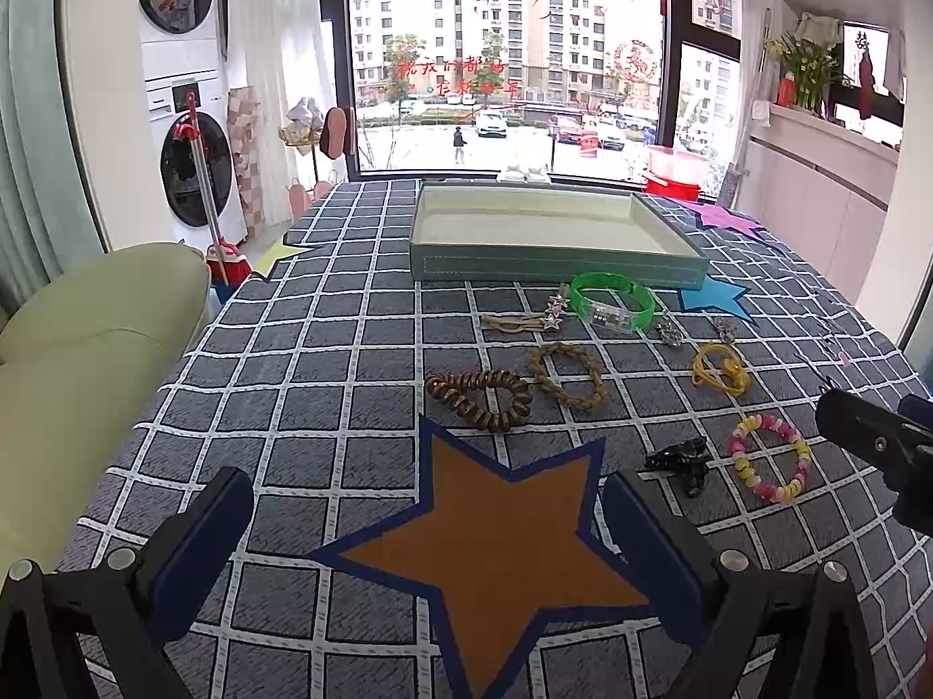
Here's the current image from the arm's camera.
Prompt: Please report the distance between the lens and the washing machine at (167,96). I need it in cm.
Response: 111.8 cm

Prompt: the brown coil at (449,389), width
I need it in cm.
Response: 4.7 cm

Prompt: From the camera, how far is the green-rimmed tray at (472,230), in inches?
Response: 17.7 in

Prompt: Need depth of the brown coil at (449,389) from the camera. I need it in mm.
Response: 228 mm

